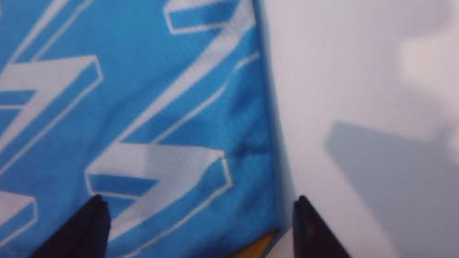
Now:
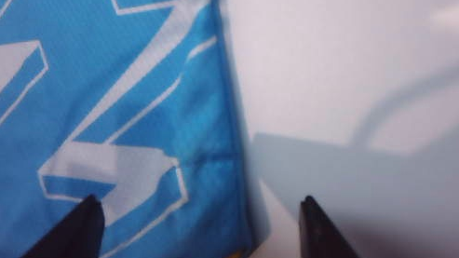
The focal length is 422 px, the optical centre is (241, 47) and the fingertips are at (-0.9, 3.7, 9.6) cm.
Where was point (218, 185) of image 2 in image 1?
[258, 174]
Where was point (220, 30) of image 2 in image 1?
[262, 46]
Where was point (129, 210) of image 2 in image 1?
[171, 202]
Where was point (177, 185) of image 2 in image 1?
[223, 173]
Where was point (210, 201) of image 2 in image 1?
[251, 187]
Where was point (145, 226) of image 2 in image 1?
[189, 212]
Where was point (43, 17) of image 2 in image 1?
[101, 35]
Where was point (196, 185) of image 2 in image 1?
[239, 174]
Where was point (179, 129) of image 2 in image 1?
[225, 126]
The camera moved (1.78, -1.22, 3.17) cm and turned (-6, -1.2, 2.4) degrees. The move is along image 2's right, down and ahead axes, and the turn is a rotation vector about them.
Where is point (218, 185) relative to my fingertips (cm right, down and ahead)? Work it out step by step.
In image 1: (258, 174)
Lens distortion: small
With the camera's turn undone = (258, 174) rotated by (6, 1.2, -2.4) degrees = (271, 126)
Parallax in y = 126 - 185 = -59 px
Pixels from centre = 126 - 47 = 79 px
Depth = (focal length * move down - pixels from centre * move ahead) / parallax = (422 * (-1.22) - 79 * 3.17) / (-59) = (-514.84 - 250.43) / (-59) = -765.27 / (-59) = 13.0 cm
Right of the camera = (x - centre x) * depth / focal length = (218 - 241) * 13.0 / 422 = -0.7 cm
Down from the camera = (y - centre y) * depth / focal length = (185 - 47) * 13.0 / 422 = 4.3 cm
Offset = (right, down, depth) - fingertips = (-0.7, 4.3, 13.0) - (-0.9, 3.7, 9.6) = (0.2, 0.6, 3.4) cm
Between the fingers? no
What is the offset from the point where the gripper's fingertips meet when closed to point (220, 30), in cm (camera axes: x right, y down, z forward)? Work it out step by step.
In image 1: (262, 46)
Lens distortion: small
With the camera's turn undone = (262, 46) rotated by (6, 1.2, -2.4) degrees = (270, 1)
Parallax in x = 270 - 220 = 50 px
Pixels from centre = 270 - 241 = 29 px
Depth = (focal length * move right - pixels from centre * move ahead) / parallax = (422 * 1.78 - 29 * 3.17) / 50 = (751.16 - 91.93) / 50 = 659.23 / 50 = 13.2 cm
Right of the camera = (x - centre x) * depth / focal length = (220 - 241) * 13.2 / 422 = -0.7 cm
Down from the camera = (y - centre y) * depth / focal length = (30 - 47) * 13.2 / 422 = -0.5 cm
Offset = (right, down, depth) - fingertips = (-0.7, -0.5, 13.2) - (-0.9, 3.7, 9.6) = (0.2, -4.2, 3.6) cm
Between the fingers? no
